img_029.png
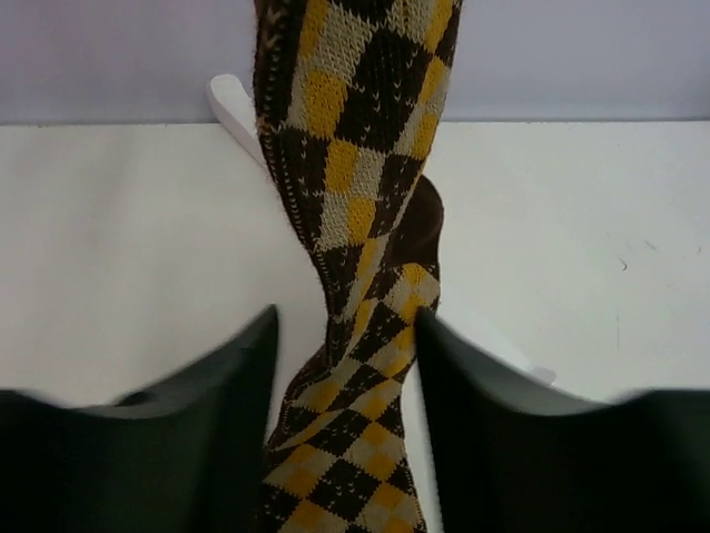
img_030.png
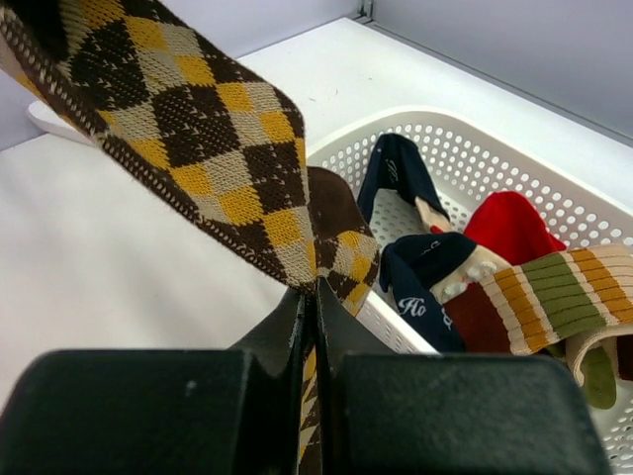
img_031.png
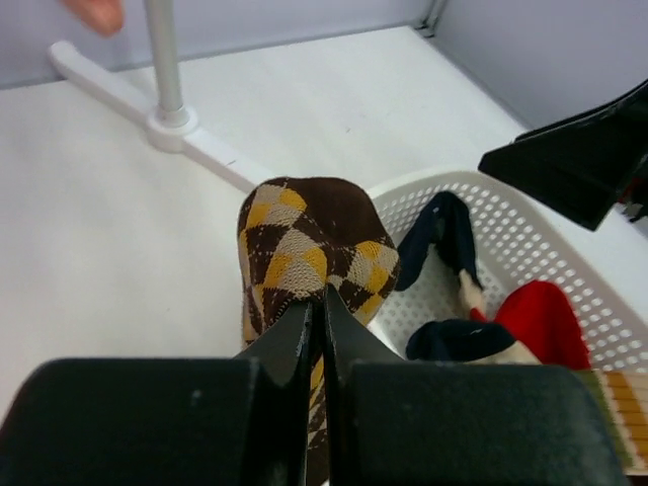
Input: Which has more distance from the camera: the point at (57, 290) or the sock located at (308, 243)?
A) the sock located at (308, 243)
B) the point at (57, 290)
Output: B) the point at (57, 290)
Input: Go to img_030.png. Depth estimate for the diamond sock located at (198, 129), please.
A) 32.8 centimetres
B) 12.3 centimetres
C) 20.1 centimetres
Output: B) 12.3 centimetres
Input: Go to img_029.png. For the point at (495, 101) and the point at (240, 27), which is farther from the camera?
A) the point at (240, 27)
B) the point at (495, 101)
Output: B) the point at (495, 101)
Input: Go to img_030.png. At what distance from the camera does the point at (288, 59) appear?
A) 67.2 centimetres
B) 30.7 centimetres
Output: A) 67.2 centimetres
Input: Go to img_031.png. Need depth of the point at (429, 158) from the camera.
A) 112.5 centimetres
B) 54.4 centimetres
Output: B) 54.4 centimetres
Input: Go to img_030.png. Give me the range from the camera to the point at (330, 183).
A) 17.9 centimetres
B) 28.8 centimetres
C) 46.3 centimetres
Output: A) 17.9 centimetres
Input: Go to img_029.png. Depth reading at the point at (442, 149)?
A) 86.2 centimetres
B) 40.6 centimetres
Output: B) 40.6 centimetres
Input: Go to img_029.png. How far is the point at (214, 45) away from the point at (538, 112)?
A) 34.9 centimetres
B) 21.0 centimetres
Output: A) 34.9 centimetres
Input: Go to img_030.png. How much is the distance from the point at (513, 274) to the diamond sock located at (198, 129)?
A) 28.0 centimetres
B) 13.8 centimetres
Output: A) 28.0 centimetres
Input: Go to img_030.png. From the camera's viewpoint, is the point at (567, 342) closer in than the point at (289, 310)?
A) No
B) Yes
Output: A) No
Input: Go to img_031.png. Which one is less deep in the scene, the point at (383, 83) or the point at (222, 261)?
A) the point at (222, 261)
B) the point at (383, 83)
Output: A) the point at (222, 261)
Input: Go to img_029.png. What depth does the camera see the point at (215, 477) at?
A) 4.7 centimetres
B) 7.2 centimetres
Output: B) 7.2 centimetres
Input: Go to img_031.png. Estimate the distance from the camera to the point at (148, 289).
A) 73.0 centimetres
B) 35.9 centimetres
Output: B) 35.9 centimetres
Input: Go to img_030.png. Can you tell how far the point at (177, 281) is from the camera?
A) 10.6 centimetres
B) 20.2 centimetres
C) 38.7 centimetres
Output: C) 38.7 centimetres
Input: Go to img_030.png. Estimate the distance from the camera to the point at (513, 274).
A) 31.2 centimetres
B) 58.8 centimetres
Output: A) 31.2 centimetres
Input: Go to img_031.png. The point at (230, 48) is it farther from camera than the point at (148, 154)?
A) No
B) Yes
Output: B) Yes
